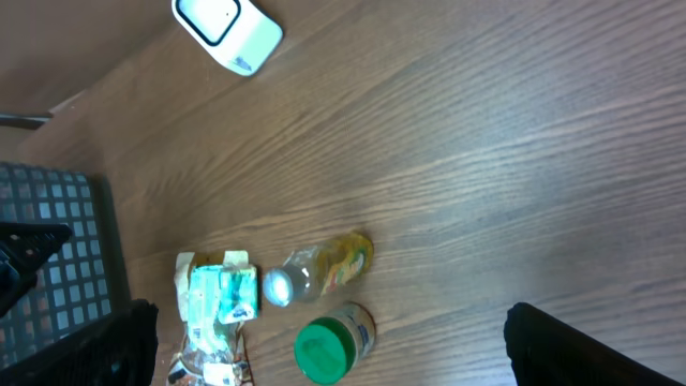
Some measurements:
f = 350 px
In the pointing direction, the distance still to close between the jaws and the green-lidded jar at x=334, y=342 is 0.191 m.
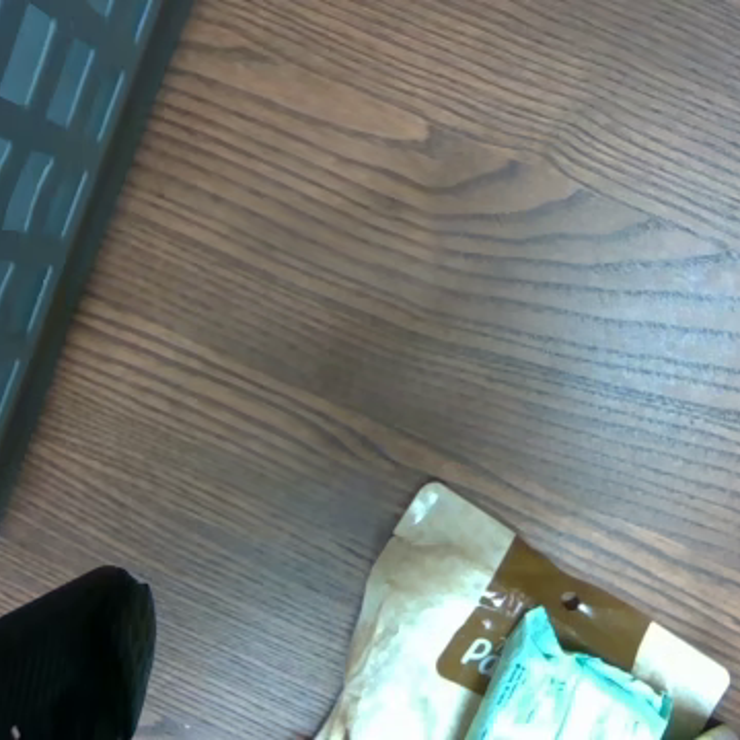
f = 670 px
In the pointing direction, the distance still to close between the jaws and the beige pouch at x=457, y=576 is 0.133 m.
